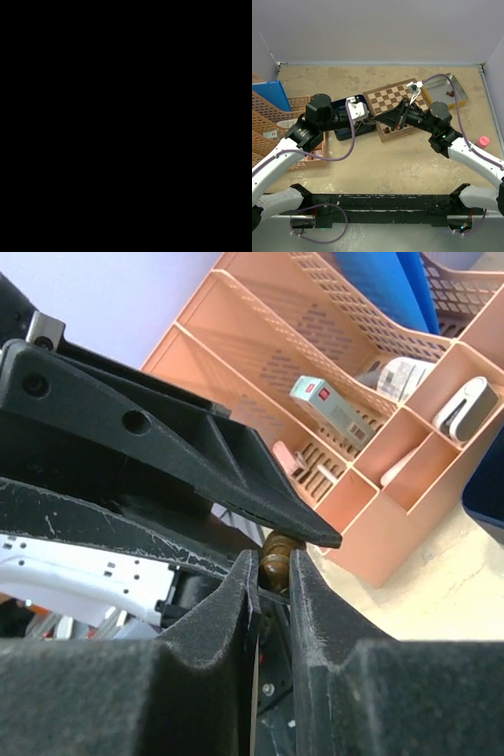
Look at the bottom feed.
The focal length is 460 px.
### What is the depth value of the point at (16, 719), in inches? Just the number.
1.2

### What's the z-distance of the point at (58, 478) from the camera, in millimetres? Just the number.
167

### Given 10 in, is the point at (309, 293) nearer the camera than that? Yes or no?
no

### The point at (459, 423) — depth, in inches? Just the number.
17.0

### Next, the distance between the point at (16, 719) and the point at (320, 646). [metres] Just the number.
0.048

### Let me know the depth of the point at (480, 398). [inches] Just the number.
16.9

